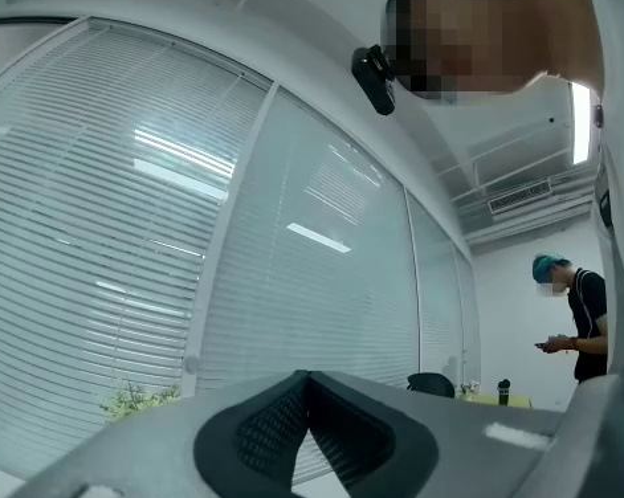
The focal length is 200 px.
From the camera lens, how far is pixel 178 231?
1.437ft

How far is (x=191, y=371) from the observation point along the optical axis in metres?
0.34

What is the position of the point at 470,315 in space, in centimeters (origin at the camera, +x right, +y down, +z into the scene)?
(191.5, 73.8, 195.9)

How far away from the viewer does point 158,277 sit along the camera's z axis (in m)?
0.38

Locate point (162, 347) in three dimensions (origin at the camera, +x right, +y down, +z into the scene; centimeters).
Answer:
(-31.9, 20.1, 32.7)

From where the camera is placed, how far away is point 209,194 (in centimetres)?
52.3

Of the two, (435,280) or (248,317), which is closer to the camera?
(248,317)

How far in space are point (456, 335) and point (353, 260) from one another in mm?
1435

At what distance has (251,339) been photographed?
458 mm

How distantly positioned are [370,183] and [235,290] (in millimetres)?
981

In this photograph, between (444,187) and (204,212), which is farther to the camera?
(444,187)

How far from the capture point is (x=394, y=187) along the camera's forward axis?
1.37 m

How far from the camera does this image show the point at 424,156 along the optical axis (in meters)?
2.45

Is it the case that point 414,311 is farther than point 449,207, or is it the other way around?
point 449,207

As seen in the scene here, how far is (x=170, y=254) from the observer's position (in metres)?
0.41

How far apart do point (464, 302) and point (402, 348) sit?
157.5cm

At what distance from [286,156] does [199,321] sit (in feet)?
2.20
